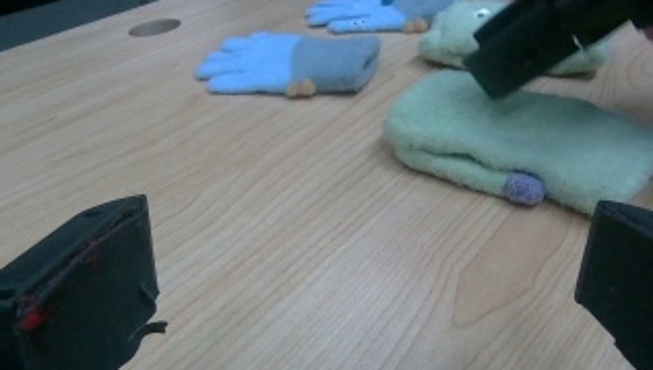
(1) distance camera the mitten at (527, 143)
Use cm.
Solution: 19.0 cm
(2) distance camera the spot at (184, 191)
Use cm.
Solution: 21.7 cm
(3) distance camera the spot at (509, 362)
Use cm.
Solution: 13.3 cm
(4) distance camera the spot at (5, 230)
Use cm.
Solution: 20.5 cm
(5) distance camera the spot at (627, 127)
Use cm.
Solution: 19.2 cm
